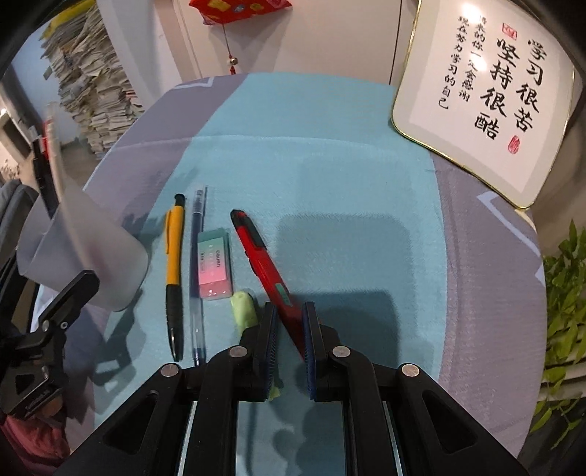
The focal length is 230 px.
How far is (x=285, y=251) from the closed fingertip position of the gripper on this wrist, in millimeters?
42

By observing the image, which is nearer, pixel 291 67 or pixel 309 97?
pixel 309 97

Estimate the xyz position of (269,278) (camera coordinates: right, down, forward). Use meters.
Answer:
(-0.013, 0.018, 0.137)

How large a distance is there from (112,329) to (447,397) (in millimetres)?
216

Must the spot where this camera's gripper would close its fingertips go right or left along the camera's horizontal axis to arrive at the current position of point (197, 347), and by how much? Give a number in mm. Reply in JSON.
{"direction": "left", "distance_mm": 62}

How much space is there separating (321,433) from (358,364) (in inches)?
2.93

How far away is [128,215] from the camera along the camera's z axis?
178mm

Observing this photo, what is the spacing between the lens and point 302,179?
6.90 inches

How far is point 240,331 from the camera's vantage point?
0.122 metres

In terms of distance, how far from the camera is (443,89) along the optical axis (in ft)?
0.451

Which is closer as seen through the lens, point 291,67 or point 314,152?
point 314,152

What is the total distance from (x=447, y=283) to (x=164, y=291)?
20.5cm

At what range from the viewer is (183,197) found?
6.88 inches

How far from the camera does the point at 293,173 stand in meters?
0.179

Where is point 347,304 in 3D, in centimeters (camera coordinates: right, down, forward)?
(3.4, 3.4, 13.4)

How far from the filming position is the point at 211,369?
68mm

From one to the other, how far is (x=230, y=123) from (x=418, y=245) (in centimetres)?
22.5

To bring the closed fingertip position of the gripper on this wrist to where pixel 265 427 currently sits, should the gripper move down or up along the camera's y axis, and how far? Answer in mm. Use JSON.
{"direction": "down", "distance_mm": 71}

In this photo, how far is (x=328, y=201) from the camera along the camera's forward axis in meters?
0.165

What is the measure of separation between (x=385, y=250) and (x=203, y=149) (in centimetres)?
19.5

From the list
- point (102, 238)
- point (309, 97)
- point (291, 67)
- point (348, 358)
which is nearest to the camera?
point (348, 358)

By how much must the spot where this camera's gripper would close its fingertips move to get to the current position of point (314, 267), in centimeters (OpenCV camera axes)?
(1.4, -2.5, 1.6)

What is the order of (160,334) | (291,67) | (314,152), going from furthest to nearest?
1. (291,67)
2. (314,152)
3. (160,334)

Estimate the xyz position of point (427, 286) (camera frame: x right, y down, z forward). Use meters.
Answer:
(0.094, 0.026, 0.133)

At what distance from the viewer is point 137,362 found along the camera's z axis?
122mm

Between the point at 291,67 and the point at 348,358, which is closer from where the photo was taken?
the point at 348,358

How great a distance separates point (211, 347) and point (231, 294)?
0.124 feet
